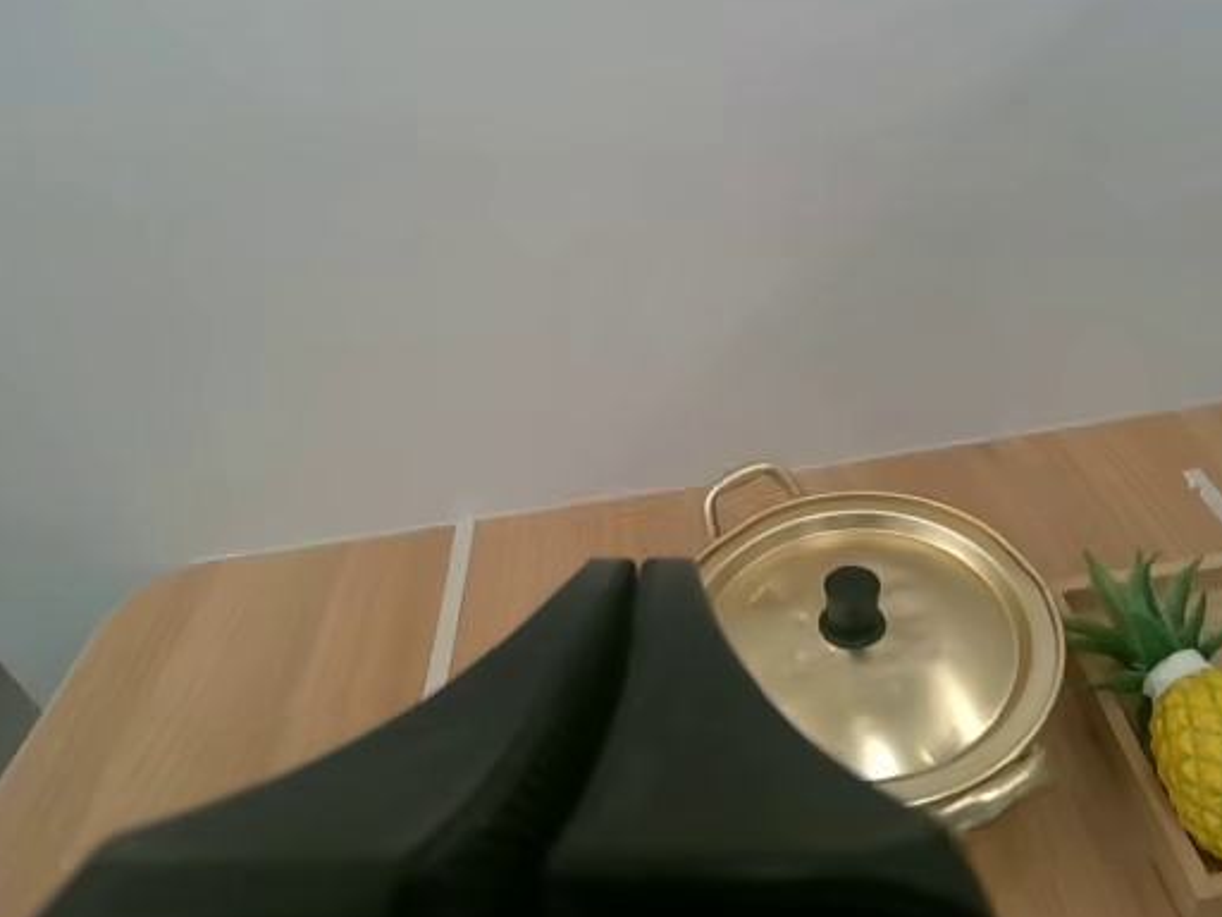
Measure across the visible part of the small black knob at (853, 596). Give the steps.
True size ~ 3.4 cm
Edges: (853, 567), (853, 650)
Apparent size = 650 - 567 = 83 px
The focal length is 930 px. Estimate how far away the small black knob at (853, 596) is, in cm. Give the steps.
Depth = focal length * true size / apparent size = 930 * 3.4 / 83 = 38.1 cm
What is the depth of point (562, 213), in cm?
49.2
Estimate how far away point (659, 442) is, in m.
0.58
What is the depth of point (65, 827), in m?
0.44
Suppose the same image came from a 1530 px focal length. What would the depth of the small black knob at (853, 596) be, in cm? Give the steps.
Depth = focal length * true size / apparent size = 1530 * 3.4 / 83 = 62.7 cm
